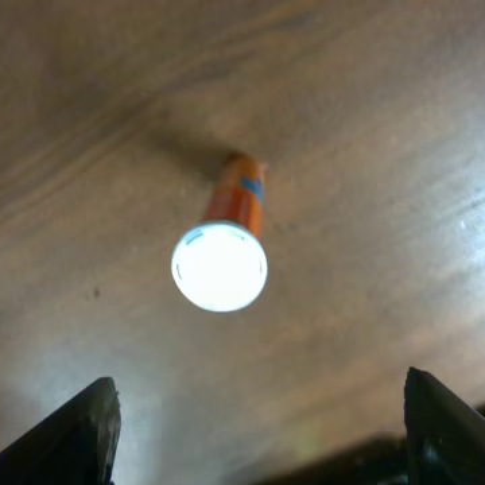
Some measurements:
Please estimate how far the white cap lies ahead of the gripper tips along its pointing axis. The white cap: 72 mm.
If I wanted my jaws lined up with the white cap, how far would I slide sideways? Roughly 10 mm to the left for the white cap.
